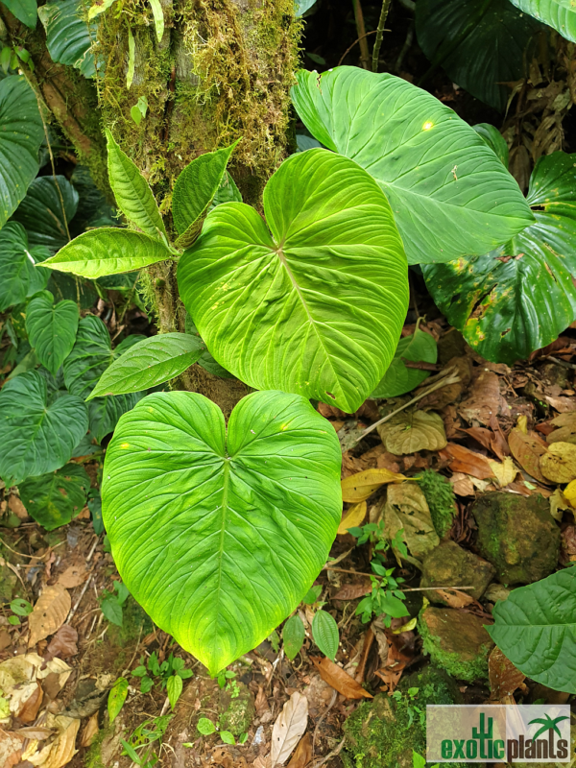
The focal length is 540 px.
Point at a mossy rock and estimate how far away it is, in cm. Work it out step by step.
Position in the image: (516, 536)
Endpoints: (489, 493), (544, 577)
Apparent size = sqrt((544 - 489)**2 + (577 - 493)**2) = 100 px
True size ~ 13.6 cm
Distance = focal length * true size / apparent size = 540 * 13.6 / 100 = 73.4 cm
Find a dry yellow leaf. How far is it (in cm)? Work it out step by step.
Position in the image: (367, 484)
Endpoints: (342, 492), (402, 474)
Apparent size = sqrt((402 - 342)**2 + (492 - 474)**2) = 63 px
True size ~ 9.8 cm
Distance = focal length * true size / apparent size = 540 * 9.8 / 63 = 84.0 cm
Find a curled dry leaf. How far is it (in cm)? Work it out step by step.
Position in the image: (413, 432)
Endpoints: (380, 436), (444, 429)
Apparent size = sqrt((444 - 380)**2 + (436 - 429)**2) = 64 px
True size ~ 10.1 cm
Distance = focal length * true size / apparent size = 540 * 10.1 / 64 = 85.2 cm
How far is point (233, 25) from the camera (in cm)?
51.6
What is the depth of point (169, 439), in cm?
48.4
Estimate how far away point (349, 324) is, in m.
0.487
